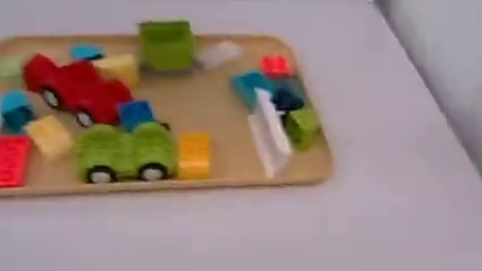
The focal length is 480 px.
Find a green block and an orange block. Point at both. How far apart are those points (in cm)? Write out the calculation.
Green block: at (166, 45), depth ≈ 56.9 cm
Orange block: at (194, 156), depth ≈ 47.6 cm
Offset across the image ≈ 14.1 cm
Depth offset = 56.9 − 47.6 = 9.3 cm
Distance = √(offset across the image² + depth offset²) = √(14.1² + 9.3²) = 16.9 cm
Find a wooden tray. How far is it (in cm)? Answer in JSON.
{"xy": [243, 173], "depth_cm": 49.2}
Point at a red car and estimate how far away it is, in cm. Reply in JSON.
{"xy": [76, 90], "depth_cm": 51.1}
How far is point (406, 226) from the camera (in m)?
0.470
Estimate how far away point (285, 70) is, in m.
0.593
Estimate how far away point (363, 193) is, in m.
0.494
